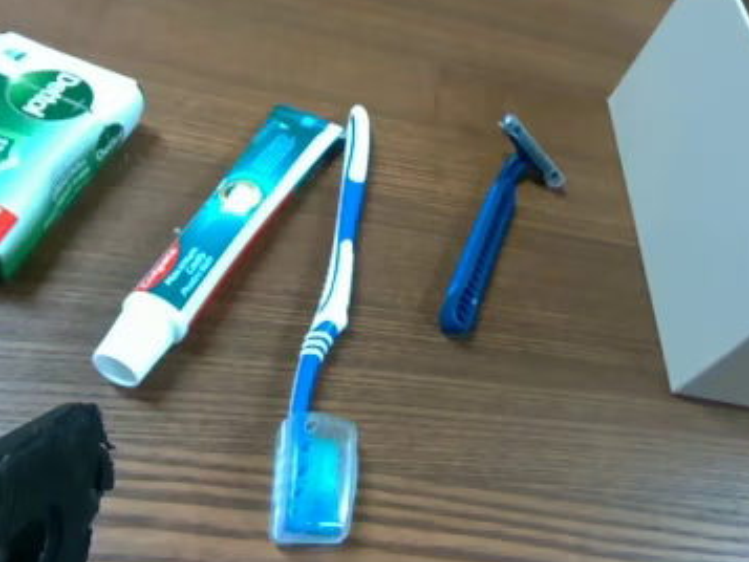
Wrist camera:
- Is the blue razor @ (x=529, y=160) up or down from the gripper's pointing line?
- down
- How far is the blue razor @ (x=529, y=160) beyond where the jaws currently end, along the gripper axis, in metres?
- 0.233m
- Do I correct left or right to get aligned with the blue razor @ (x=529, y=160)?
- right
